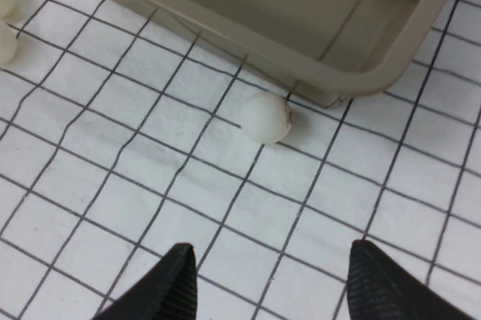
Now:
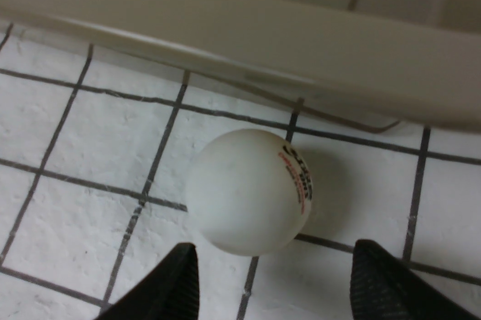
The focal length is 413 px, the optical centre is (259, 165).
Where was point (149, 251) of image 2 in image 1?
[213, 137]
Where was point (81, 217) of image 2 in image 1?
[182, 117]
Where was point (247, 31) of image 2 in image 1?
[288, 59]
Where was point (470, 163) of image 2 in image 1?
[359, 129]
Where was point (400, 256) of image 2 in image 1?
[321, 160]
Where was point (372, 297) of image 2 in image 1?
on the gripper
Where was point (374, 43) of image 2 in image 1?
[319, 70]
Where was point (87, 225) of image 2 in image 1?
[184, 121]
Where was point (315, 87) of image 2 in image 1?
[302, 77]
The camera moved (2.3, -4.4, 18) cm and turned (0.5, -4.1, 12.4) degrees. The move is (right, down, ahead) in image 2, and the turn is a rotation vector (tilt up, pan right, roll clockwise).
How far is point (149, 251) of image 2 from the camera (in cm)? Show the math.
Same point in image 1: (213, 137)
Lens distortion: small
With the camera's turn undone = (213, 137) rotated by (-0.5, 4.1, -12.4) degrees = (238, 148)
Parallax in y = 148 - 251 = -103 px
Pixels from centre = 148 - 165 = -17 px
Depth = (focal length * move down - pixels from centre * move ahead) / parallax = (413 * (-4.4) - (-17) * 18) / (-103) = (-1817.2 - (-306)) / (-103) = -1511.2 / (-103) = 14.7 cm
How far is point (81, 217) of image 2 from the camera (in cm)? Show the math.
Same point in image 1: (182, 117)
Lens distortion: small
With the camera's turn undone = (182, 117) rotated by (-0.5, 4.1, -12.4) degrees = (204, 135)
Parallax in x = 204 - 81 = 123 px
Pixels from centre = 204 - 259 = -55 px
Depth = (focal length * move right - pixels from centre * move ahead) / parallax = (413 * 2.3 - (-55) * 18) / 123 = (949.9 - (-990)) / 123 = 1939.9 / 123 = 15.8 cm
